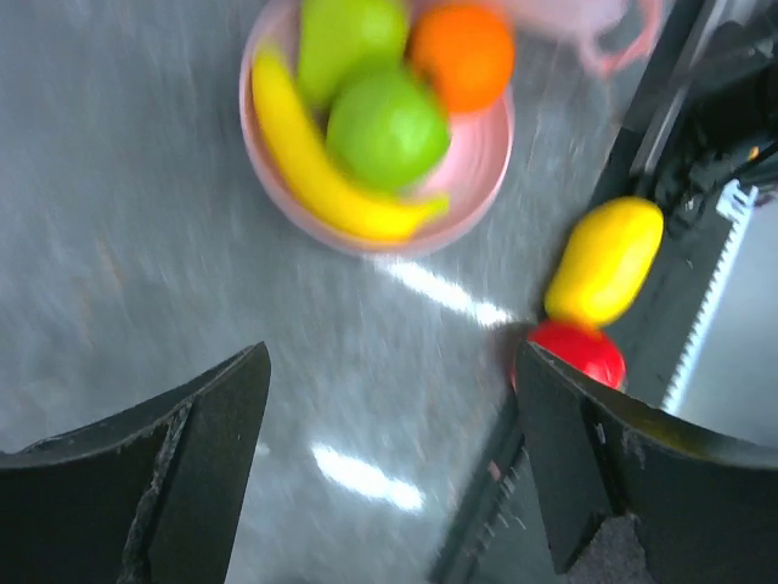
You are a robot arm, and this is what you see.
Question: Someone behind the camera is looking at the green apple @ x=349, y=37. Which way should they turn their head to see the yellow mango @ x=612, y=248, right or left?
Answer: right

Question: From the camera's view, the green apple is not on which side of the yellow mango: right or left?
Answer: right

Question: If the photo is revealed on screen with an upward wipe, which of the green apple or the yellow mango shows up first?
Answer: the yellow mango

